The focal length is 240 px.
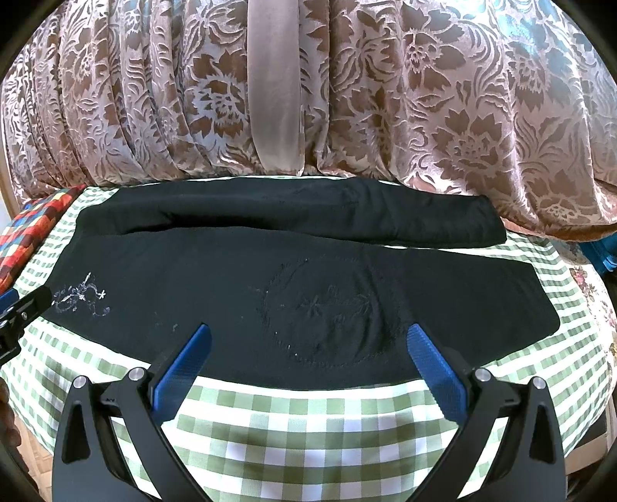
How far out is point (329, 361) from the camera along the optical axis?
191mm

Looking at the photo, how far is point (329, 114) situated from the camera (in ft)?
1.266

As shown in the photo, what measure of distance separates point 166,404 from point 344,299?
0.656ft

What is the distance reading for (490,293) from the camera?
249 millimetres

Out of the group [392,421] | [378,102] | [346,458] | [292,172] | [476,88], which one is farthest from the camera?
[292,172]

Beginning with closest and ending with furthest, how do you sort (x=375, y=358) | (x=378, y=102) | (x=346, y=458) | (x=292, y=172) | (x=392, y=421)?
(x=346, y=458)
(x=392, y=421)
(x=375, y=358)
(x=378, y=102)
(x=292, y=172)

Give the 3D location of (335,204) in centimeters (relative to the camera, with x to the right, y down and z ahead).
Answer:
(4.1, -7.9, 33.8)

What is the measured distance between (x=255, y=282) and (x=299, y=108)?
0.316 m

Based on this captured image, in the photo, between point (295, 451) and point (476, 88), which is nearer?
point (295, 451)

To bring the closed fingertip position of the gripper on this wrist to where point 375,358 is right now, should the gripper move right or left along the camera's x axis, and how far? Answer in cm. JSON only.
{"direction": "right", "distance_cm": 6.0}

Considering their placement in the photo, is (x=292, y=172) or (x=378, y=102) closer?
(x=378, y=102)

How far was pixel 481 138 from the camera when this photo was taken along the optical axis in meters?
0.297

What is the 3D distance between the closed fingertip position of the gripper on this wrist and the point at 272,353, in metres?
0.086

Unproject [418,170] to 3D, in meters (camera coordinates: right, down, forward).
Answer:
(0.228, -0.180, 0.424)

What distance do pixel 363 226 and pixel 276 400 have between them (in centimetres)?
25.4

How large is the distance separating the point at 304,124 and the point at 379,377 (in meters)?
0.418

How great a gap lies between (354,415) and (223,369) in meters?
0.115

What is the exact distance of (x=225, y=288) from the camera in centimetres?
23.8

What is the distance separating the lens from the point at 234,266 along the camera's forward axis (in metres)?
0.260

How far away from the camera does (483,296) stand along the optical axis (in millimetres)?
246

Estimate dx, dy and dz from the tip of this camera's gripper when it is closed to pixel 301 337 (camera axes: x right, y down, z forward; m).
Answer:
(-0.007, 0.035, 0.078)

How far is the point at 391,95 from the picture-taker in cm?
32.1

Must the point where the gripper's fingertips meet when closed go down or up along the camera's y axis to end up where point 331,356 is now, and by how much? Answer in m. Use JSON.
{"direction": "down", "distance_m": 0.049}

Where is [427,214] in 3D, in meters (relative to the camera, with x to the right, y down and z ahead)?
(0.197, -0.073, 0.353)

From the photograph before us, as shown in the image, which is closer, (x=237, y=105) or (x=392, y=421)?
(x=392, y=421)

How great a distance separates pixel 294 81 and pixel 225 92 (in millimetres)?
129

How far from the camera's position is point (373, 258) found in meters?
0.287
